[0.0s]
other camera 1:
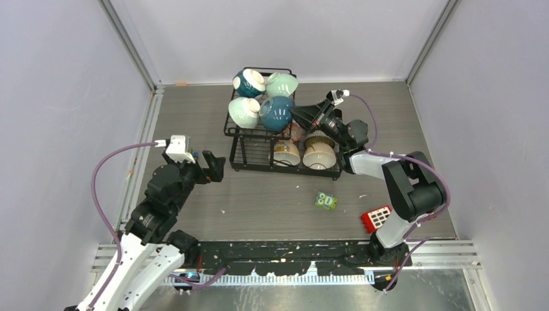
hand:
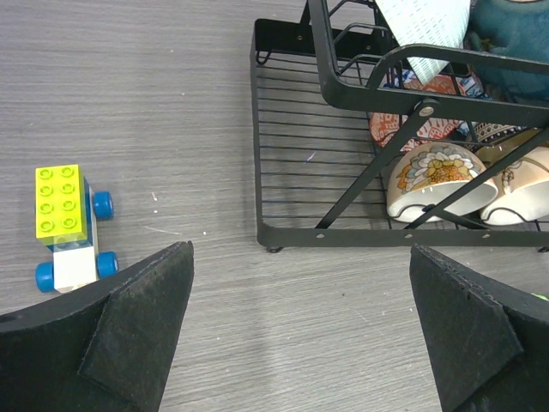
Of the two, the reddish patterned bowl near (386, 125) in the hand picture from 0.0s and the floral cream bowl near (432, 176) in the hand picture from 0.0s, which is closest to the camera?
the floral cream bowl

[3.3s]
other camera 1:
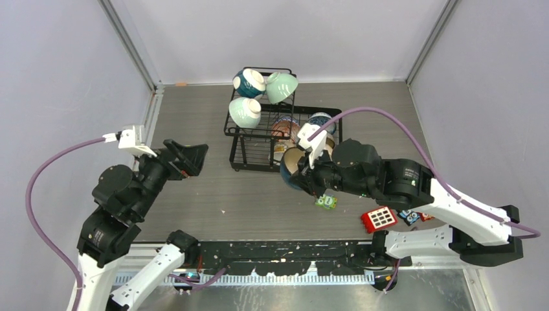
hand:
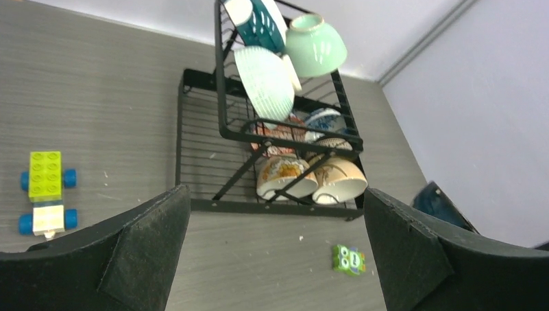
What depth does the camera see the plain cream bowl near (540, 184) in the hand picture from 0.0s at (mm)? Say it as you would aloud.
three hundred seventy-six millimetres

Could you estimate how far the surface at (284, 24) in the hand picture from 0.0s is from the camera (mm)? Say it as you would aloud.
four hundred fifty-nine millimetres

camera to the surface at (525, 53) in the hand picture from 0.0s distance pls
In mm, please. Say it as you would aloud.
two hundred eleven millimetres

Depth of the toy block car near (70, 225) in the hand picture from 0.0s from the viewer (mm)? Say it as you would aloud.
three hundred twelve millimetres

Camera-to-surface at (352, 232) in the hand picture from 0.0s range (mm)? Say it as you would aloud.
three hundred fifty-five millimetres

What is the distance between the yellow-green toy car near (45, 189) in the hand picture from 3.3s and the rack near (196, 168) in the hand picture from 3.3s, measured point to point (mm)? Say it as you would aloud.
two hundred thirty-four millimetres

